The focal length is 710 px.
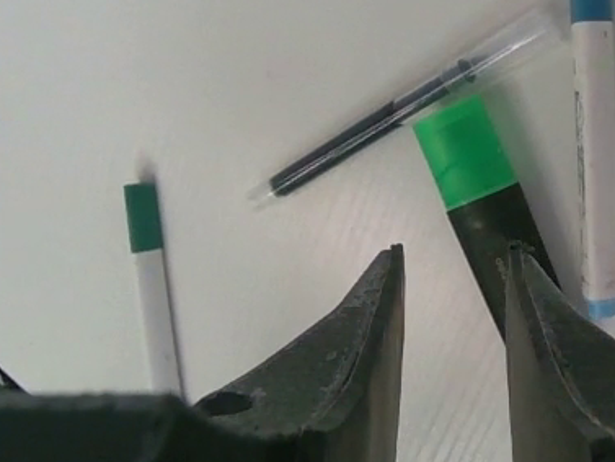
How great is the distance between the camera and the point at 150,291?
1.130 feet

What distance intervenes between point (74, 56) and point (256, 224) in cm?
12.9

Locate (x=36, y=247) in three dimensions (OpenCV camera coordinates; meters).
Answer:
(-0.136, 0.007, 0.401)

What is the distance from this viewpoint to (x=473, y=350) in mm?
251

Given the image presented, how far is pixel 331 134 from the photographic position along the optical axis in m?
0.272

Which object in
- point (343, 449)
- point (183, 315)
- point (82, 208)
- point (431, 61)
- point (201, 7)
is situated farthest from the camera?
point (82, 208)

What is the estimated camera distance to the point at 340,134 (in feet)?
0.875

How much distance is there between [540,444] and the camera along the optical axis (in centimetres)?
8.1

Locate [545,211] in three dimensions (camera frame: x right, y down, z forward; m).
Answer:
(0.078, -0.006, 0.223)

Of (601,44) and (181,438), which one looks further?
(601,44)

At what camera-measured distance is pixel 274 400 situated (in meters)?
0.079

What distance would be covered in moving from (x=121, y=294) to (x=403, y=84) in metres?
0.188

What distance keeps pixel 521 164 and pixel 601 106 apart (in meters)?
0.034

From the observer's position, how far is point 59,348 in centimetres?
40.5

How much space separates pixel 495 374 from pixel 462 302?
0.028 metres

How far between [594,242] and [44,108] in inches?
11.00

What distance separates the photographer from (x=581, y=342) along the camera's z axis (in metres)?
0.092

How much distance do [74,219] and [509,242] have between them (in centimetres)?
23.6

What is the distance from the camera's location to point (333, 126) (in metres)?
0.271

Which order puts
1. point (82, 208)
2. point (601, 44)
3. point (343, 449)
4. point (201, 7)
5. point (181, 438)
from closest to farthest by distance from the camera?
point (181, 438), point (343, 449), point (601, 44), point (201, 7), point (82, 208)

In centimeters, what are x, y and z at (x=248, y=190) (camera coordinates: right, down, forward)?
(-2.3, -1.7, 30.3)

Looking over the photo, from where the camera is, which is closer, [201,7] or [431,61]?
[431,61]

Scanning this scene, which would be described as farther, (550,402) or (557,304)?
(557,304)
